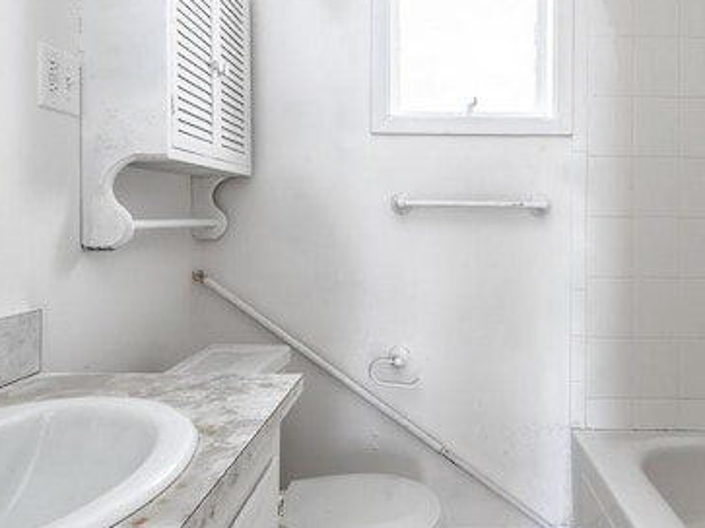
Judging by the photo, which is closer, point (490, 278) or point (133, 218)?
point (133, 218)

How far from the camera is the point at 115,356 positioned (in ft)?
4.73

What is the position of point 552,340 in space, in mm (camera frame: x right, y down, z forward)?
(654, 248, 1733)

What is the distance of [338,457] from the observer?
1.86 m

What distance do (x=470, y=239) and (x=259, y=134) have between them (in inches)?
29.8

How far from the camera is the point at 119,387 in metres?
1.04

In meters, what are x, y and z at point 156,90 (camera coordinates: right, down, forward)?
(-0.40, -0.37, 1.21)

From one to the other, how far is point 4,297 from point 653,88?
1.76 m

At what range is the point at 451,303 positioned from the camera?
177 centimetres

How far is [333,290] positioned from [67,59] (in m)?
0.95

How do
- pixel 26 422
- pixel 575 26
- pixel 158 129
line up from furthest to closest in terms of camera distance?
1. pixel 575 26
2. pixel 158 129
3. pixel 26 422

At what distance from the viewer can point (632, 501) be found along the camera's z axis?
1295mm

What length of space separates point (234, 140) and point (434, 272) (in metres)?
0.72

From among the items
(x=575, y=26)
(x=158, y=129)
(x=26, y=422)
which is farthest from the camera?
(x=575, y=26)

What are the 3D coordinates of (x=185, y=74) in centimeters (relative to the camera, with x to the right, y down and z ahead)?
(-36, -43, 128)

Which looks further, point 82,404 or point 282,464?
point 282,464

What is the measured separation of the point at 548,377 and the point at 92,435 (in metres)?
1.33

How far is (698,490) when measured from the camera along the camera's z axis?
1.60 m

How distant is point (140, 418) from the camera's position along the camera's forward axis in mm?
851

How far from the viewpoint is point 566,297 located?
67.4 inches

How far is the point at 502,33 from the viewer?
1769 millimetres

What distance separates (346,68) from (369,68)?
0.07 m
